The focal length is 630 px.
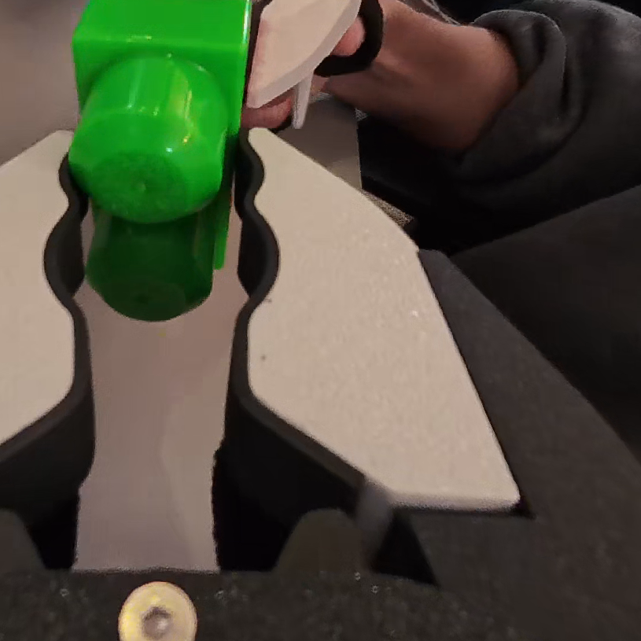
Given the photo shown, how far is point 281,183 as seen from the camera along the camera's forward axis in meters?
0.11

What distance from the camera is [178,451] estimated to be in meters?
0.23

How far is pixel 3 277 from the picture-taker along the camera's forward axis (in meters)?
0.08

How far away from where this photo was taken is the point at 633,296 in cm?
37.7

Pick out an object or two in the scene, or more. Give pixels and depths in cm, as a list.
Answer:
- green block (160, 149): 9.5 cm

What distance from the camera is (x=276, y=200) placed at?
104mm

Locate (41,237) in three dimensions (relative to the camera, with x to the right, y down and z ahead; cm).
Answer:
(-4.2, -1.2, 8.7)

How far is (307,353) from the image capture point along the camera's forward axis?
81mm

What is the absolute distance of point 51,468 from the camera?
71mm

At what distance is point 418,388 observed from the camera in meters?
0.08

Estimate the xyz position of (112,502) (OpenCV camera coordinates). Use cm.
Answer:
(-6.8, 5.6, 20.6)
